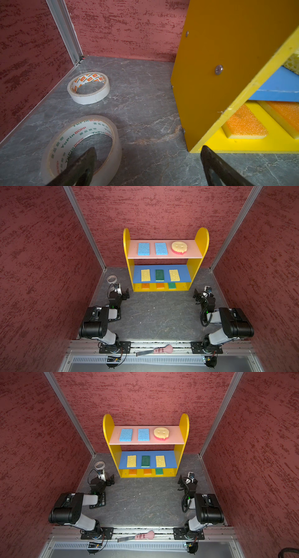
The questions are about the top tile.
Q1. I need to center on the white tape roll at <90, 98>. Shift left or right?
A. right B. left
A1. B

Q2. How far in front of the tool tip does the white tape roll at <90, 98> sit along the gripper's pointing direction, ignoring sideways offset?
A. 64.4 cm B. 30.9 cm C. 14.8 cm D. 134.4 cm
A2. C

